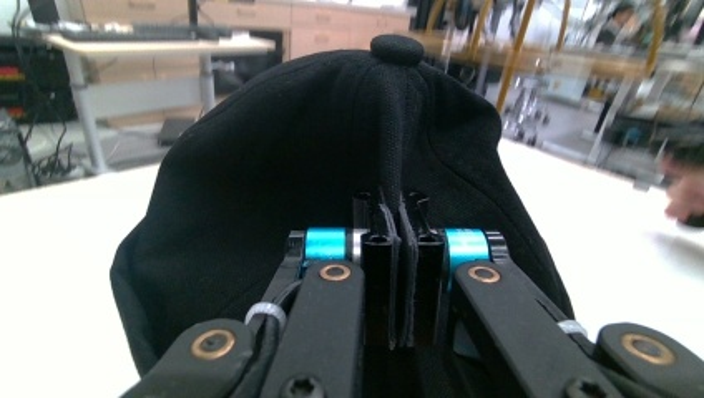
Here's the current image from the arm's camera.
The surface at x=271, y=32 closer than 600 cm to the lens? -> Yes.
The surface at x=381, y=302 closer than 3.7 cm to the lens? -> No.
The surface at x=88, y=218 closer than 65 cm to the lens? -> Yes.
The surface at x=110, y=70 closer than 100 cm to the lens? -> No.
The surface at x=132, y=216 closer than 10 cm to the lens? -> No.
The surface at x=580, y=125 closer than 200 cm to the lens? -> No.
